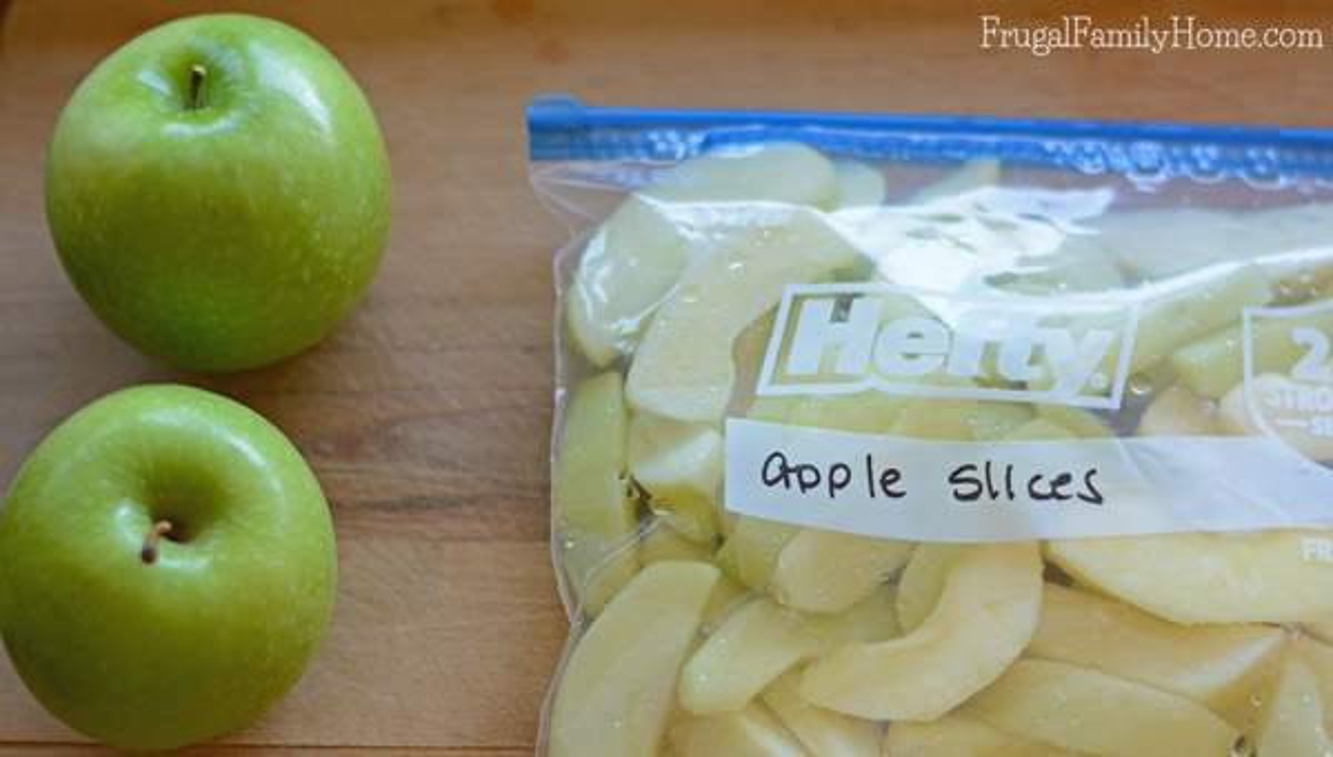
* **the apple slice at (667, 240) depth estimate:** 56.3 centimeters
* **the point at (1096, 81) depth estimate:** 60.4 centimeters
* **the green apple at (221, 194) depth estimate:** 52.4 centimeters
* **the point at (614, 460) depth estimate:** 54.1 centimeters
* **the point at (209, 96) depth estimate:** 53.7 centimeters
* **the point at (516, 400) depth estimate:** 56.8 centimeters
